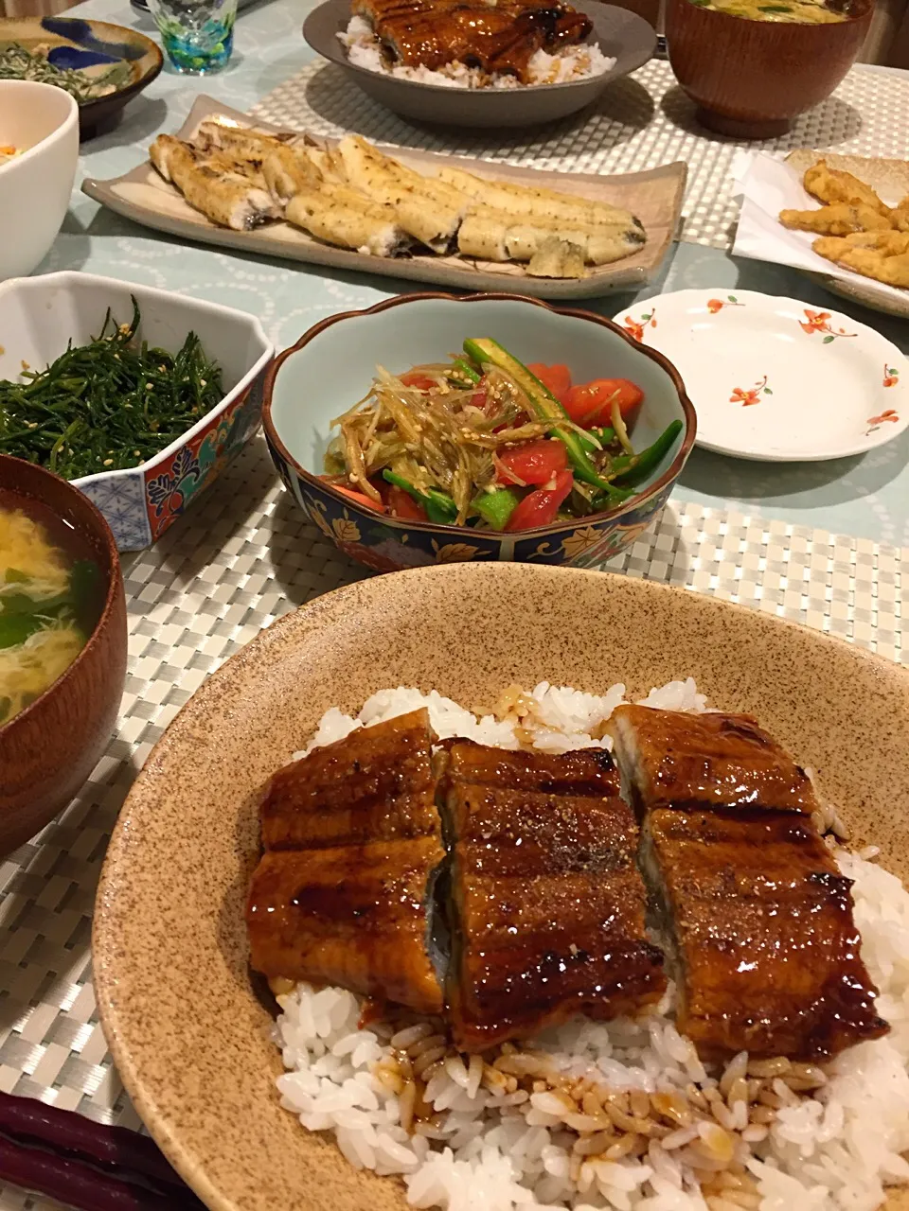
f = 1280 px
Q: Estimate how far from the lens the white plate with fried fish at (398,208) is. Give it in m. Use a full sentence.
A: Measured from the camera, the white plate with fried fish at (398,208) is 0.575 m away.
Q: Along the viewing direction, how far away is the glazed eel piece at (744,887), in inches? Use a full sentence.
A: Measured from the camera, the glazed eel piece at (744,887) is 12.6 in away.
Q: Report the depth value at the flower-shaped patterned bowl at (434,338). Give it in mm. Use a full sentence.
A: Seen from the camera, the flower-shaped patterned bowl at (434,338) lies at a depth of 479 mm.
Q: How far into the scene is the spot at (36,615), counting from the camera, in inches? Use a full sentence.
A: Seen from the camera, the spot at (36,615) lies at a depth of 13.8 in.
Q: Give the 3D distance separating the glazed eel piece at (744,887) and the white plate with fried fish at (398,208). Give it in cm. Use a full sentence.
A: As the crow flies, the glazed eel piece at (744,887) to the white plate with fried fish at (398,208) is 37.0 cm.
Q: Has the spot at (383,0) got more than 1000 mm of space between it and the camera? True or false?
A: False.
